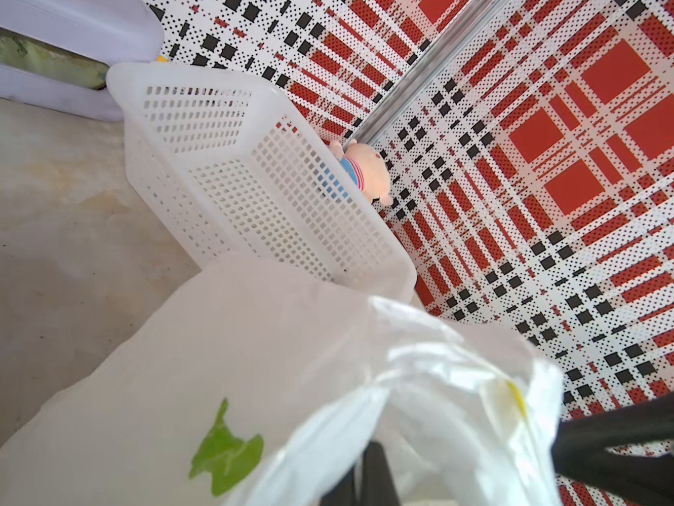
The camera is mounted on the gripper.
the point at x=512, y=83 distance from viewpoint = 655 mm
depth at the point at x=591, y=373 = 588 mm
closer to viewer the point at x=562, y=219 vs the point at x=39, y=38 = the point at x=39, y=38
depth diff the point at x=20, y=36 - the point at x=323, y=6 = -245 mm
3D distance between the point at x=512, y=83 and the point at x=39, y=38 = 698 mm
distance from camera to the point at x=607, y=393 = 573 mm
